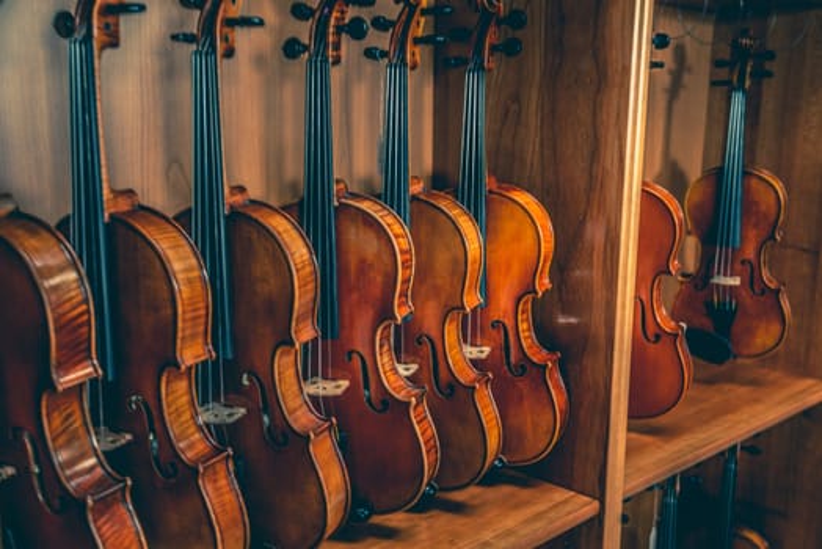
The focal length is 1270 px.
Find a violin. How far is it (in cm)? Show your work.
Location: (734, 239)
Edge pixels: (728, 358), (744, 32)
Span in pixels = sqrt((744 - 728)**2 + (358 - 32)**2) = 326 px
Real span ~ 49.2 cm
Distance = focal length * real span / span in pixels = 1270 * 49.2 / 326 = 191.7 cm
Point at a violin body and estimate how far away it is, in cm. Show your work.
Location: (370, 361)
Edge pixels: (361, 195), (389, 512)
Span in pixels = sqrt((389 - 361)**2 + (512 - 195)**2) = 318 px
Real span ~ 36.3 cm
Distance = focal length * real span / span in pixels = 1270 * 36.3 / 318 = 145.0 cm
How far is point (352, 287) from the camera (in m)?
1.46
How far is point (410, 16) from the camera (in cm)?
147.7
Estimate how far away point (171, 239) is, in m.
1.27
